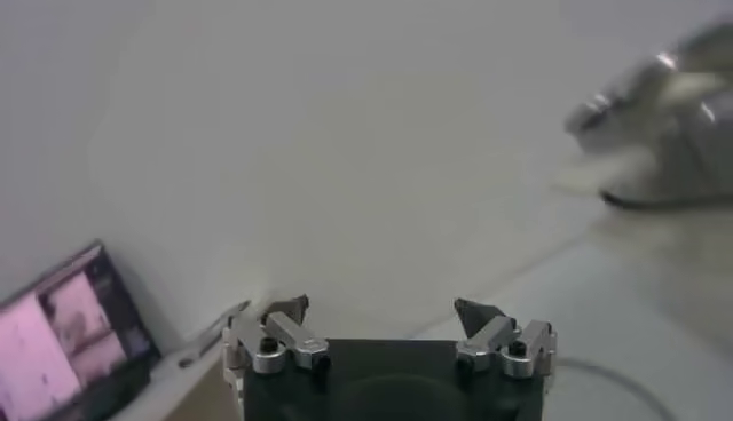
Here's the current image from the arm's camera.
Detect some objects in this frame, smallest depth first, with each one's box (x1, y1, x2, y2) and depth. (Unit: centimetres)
- silver metallic appliance: [566, 21, 733, 209]; 22.6 cm
- black computer monitor: [0, 241, 160, 421]; 72.1 cm

